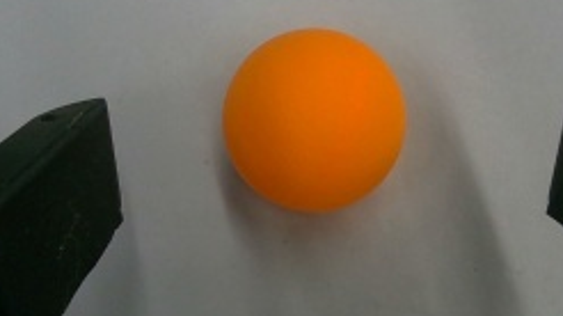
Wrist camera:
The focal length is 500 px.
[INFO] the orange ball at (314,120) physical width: 0.038 meters
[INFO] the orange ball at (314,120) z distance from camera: 0.098 meters
